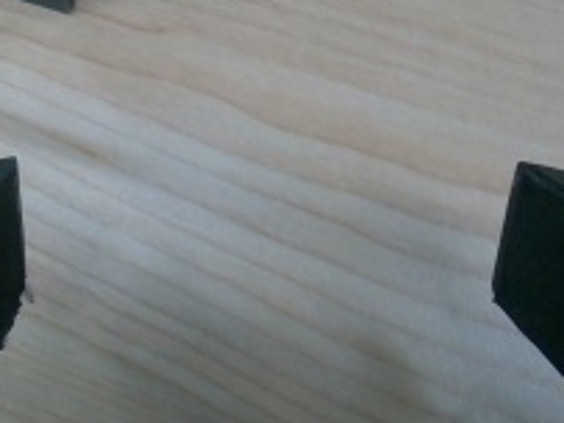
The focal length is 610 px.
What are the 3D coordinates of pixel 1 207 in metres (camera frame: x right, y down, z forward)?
(-0.039, 0.000, 0.080)

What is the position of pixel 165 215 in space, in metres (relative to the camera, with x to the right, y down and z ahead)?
(-0.027, 0.001, 0.137)

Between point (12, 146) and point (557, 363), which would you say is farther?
point (12, 146)

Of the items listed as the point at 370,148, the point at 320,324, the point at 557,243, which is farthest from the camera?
the point at 370,148

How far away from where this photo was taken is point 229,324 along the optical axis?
0.417 ft

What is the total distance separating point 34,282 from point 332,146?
0.249 ft

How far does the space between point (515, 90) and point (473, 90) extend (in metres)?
0.01

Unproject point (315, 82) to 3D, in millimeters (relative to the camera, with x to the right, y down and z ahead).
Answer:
(8, -34, 158)

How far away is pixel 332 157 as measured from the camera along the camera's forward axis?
0.15 m

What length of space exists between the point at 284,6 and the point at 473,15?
53 millimetres

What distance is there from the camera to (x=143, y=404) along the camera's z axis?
11.8cm

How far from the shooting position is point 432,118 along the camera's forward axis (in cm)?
15.6

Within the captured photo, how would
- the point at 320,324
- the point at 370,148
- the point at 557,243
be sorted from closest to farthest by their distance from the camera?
the point at 557,243 < the point at 320,324 < the point at 370,148

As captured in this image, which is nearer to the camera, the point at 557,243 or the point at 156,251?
the point at 557,243

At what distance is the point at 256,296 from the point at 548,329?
58 mm

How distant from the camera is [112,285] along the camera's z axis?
0.420 feet

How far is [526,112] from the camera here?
0.521 feet

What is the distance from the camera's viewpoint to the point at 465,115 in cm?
15.7

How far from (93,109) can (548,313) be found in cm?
11.0

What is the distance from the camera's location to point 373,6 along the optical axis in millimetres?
172

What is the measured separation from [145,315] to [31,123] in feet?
0.19

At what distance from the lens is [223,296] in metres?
0.13
